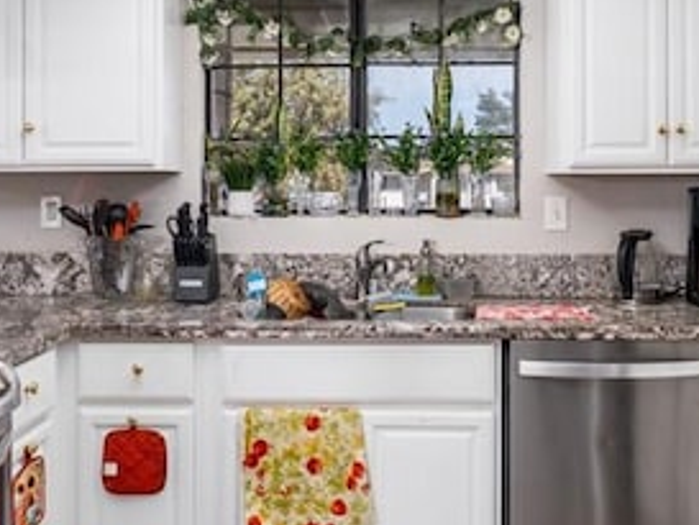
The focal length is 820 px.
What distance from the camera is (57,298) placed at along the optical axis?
310 cm

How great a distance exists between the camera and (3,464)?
73.9 inches

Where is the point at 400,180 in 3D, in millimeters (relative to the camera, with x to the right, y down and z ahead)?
(203, -325, 3185)

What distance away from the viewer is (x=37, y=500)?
2261 mm

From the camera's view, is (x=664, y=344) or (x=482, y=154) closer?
(x=664, y=344)

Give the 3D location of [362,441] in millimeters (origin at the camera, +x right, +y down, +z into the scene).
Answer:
(41, 536, 2510)

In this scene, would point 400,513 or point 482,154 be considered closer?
point 400,513

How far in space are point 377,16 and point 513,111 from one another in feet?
2.15

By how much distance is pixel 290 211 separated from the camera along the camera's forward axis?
320cm

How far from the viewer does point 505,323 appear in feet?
8.21

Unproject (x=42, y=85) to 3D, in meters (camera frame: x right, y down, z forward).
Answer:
(-1.05, -0.61, 2.81)

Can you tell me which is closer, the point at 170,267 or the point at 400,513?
the point at 400,513

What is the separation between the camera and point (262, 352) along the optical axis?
2524 millimetres

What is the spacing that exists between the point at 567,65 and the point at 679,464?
4.44 feet

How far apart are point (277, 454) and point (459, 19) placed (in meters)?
1.78

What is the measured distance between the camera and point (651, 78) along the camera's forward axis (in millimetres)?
2766

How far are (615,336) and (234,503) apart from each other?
125 centimetres

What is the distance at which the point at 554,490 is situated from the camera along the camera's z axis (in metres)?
2.48

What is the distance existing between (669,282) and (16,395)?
7.58ft

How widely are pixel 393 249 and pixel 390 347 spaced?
0.71 metres

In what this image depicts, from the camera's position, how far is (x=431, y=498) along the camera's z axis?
2531 mm
